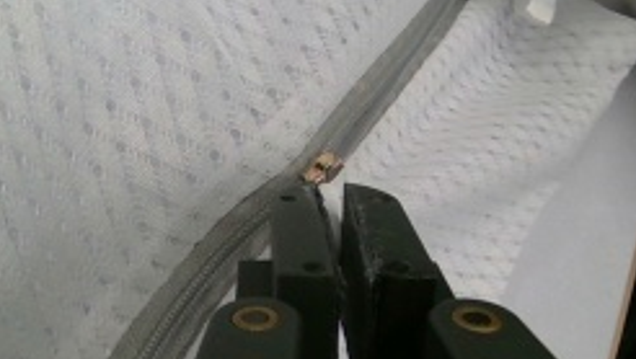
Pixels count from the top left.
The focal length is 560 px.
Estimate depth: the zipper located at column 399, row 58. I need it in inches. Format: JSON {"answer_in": 7.0}
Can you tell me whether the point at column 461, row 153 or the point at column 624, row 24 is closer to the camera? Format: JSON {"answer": "point at column 461, row 153"}
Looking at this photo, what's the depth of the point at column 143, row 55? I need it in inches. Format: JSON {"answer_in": 4.9}
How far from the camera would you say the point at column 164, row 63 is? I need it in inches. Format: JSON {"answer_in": 5.0}
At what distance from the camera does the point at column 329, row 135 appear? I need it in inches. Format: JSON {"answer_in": 6.0}
